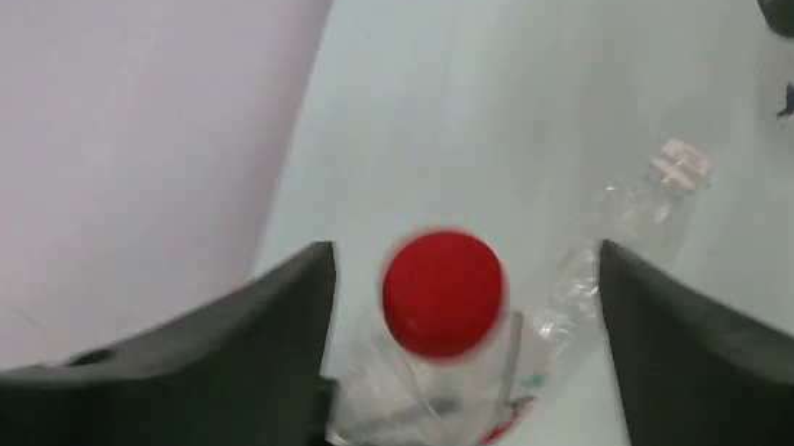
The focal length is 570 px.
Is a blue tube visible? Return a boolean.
false
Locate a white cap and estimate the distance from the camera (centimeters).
(680, 161), 35.1 centimeters
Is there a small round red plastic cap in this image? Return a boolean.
true
